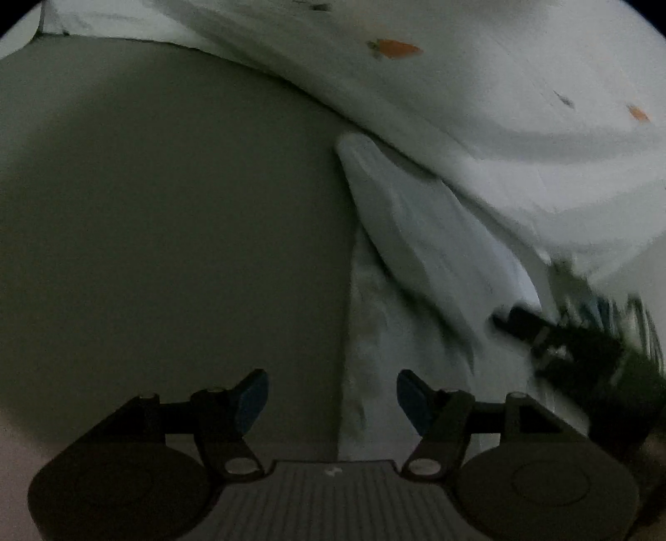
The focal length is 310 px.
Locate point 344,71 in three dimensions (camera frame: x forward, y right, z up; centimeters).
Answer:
(32.1, 1.8, 29.6)

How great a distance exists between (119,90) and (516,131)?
1.723 feet

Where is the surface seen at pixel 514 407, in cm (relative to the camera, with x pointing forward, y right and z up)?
(8.2, 5.8, -3.3)

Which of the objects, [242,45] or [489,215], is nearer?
[242,45]

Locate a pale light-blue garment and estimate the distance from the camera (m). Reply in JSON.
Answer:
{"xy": [416, 258], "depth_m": 0.289}

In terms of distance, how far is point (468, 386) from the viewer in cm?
27.2

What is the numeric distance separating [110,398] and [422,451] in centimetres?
16.0

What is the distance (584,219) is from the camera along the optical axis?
1.554ft

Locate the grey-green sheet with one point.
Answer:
(167, 208)

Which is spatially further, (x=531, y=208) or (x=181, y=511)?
(x=531, y=208)

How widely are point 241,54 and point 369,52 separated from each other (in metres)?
0.167

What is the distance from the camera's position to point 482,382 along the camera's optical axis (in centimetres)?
28.8

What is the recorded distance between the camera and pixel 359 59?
307mm

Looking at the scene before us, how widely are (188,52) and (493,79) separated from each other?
16.82 inches

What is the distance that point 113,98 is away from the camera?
0.685 ft

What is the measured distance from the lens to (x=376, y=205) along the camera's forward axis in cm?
31.3

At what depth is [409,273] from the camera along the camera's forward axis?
0.288m

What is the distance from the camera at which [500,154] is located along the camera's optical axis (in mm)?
394

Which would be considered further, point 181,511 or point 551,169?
point 551,169
